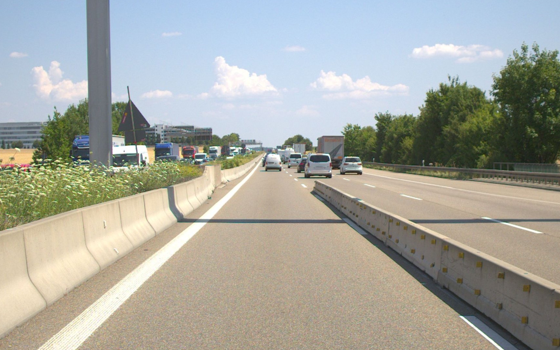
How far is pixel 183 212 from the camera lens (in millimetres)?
26408

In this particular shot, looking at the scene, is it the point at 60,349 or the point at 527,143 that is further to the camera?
the point at 527,143

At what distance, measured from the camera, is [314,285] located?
13.4 metres

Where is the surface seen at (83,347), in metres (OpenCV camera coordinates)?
(-1.58, 1.38, 8.97)

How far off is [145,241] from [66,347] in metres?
9.50

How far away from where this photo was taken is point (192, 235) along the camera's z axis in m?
21.9

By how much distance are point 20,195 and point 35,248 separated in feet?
11.4

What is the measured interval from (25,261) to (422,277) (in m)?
5.71

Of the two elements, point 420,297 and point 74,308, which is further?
point 420,297

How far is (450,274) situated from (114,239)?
5.43 metres

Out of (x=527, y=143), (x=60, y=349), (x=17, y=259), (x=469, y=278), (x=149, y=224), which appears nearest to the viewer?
(x=60, y=349)

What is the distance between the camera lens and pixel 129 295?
481 inches

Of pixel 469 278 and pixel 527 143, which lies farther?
pixel 527 143

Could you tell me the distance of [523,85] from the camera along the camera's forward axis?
76.0 m

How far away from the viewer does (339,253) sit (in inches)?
706

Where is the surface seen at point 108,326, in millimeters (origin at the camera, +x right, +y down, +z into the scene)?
(-1554, 1363, 10088)

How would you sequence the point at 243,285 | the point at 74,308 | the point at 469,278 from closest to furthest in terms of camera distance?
1. the point at 74,308
2. the point at 469,278
3. the point at 243,285

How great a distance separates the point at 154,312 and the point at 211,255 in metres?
6.50

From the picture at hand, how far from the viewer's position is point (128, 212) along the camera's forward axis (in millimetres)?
17914

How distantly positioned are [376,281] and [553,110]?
63.1m

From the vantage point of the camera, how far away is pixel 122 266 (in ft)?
50.3

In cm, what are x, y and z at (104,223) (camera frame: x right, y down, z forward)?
(-243, 67, 1548)

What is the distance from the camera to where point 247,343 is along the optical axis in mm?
9256
